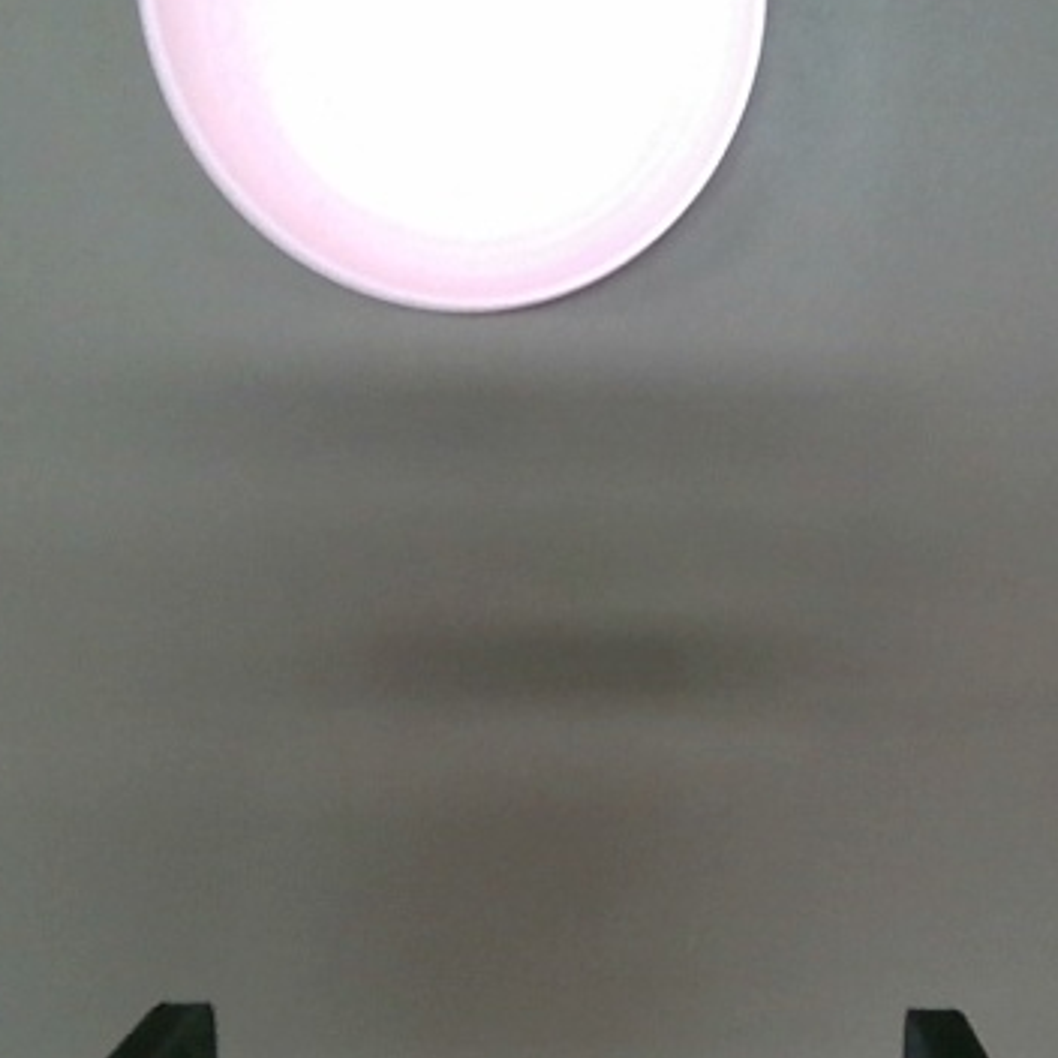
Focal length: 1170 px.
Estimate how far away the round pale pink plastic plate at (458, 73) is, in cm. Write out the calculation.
Physical size: about 19.0 cm
Edge pixels: (160, 82), (752, 82)
Apparent size = 752 - 160 = 592 px
Distance from the camera = focal length * physical size / apparent size = 1170 * 19.0 / 592 = 37.6 cm
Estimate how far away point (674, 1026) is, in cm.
52.4
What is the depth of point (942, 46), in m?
0.402
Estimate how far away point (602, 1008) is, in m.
0.519
